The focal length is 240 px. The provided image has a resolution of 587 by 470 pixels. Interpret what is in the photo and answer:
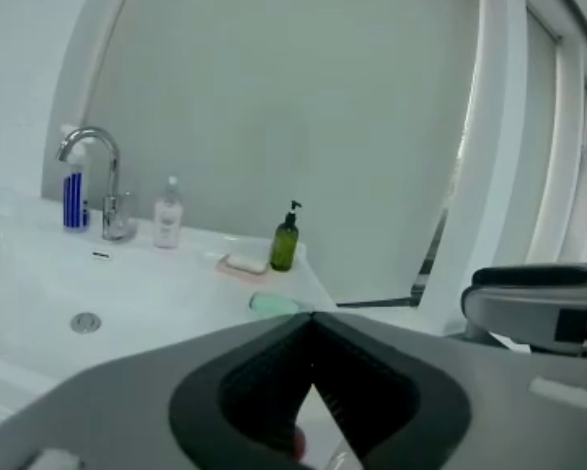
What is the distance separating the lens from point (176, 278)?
552 mm

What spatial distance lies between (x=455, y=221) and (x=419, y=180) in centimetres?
29.2

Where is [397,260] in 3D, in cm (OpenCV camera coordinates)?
(48.9, 12.9, 111.7)

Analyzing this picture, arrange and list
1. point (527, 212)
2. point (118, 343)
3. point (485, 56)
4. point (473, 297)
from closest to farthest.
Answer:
point (473, 297), point (118, 343), point (485, 56), point (527, 212)

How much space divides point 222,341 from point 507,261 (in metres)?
1.966

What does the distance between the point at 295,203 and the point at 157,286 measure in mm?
386

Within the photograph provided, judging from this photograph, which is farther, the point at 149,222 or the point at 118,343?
the point at 149,222

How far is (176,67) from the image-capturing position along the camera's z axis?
64.6cm

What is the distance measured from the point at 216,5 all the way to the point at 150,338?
0.982 m

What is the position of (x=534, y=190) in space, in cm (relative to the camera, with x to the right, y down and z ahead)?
(166.2, -25.5, 124.2)

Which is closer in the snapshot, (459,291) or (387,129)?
(387,129)

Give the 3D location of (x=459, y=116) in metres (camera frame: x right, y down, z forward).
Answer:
(0.808, -0.560, 0.956)

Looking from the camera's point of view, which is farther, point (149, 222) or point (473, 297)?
point (149, 222)

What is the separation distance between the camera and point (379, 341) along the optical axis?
7.7cm

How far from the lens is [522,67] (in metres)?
0.757

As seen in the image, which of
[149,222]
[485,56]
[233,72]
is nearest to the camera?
[149,222]

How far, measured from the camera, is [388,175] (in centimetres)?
95.5

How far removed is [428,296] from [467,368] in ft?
4.383

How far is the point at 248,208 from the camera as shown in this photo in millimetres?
852

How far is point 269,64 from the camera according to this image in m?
0.709

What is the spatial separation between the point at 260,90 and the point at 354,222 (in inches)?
24.37

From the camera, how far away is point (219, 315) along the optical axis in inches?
20.37

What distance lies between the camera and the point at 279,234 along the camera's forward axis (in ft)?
2.063
